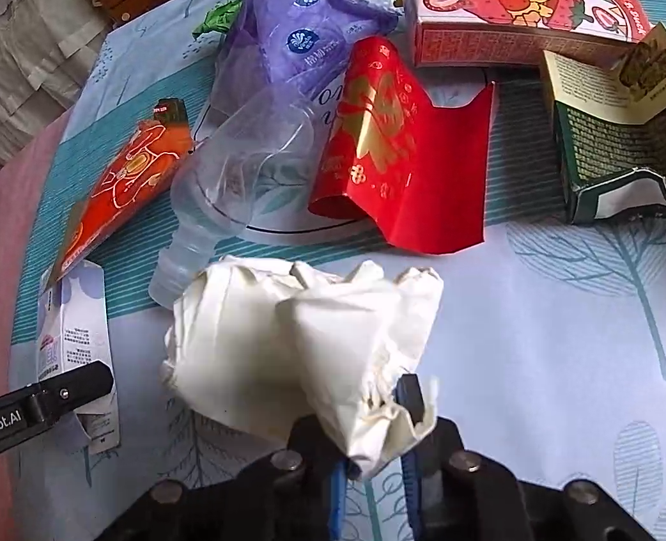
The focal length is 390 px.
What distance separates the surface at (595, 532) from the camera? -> 4.7 cm from the camera.
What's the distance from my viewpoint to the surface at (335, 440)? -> About 8.3 cm from the camera.
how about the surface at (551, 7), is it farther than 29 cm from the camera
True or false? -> false
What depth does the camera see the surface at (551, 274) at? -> Roughly 14.1 cm from the viewpoint.
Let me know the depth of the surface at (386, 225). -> 15.4 cm from the camera.
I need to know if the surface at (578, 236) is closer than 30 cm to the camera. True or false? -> true
